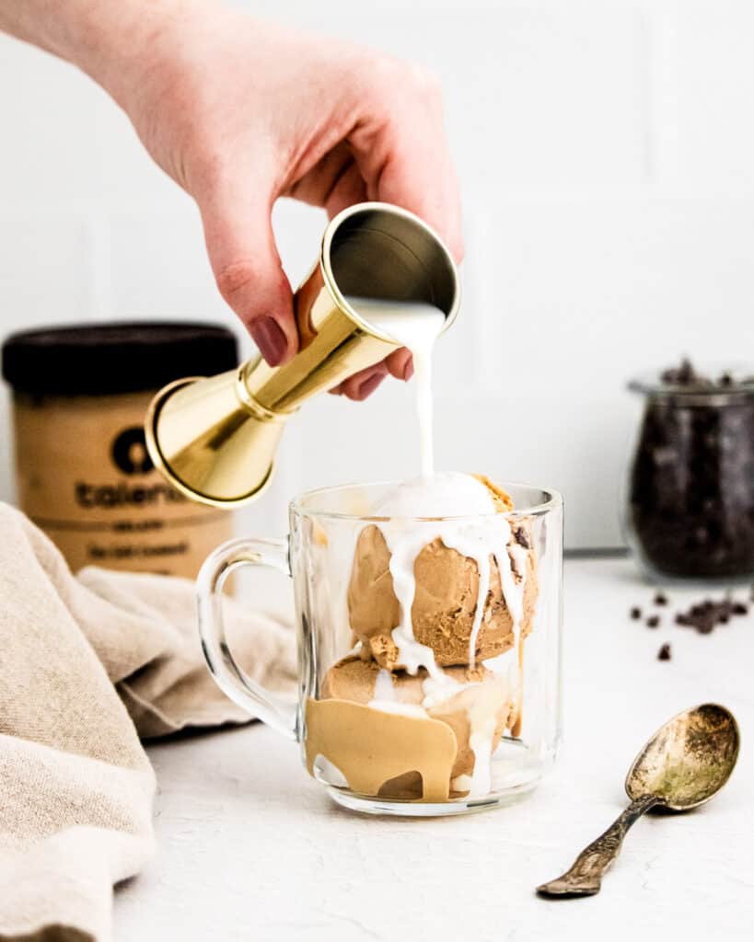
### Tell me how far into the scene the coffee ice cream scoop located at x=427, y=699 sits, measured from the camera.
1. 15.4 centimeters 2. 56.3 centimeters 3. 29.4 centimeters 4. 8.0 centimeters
2

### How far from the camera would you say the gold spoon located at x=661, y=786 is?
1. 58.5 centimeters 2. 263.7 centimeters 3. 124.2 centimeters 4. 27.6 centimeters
1

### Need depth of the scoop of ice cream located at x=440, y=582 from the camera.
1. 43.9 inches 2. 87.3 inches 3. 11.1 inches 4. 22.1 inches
4

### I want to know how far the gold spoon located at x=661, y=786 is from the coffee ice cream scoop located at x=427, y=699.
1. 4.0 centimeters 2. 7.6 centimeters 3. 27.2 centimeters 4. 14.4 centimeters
2

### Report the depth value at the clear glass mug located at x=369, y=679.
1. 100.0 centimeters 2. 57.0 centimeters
2

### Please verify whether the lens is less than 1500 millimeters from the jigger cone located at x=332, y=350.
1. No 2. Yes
2

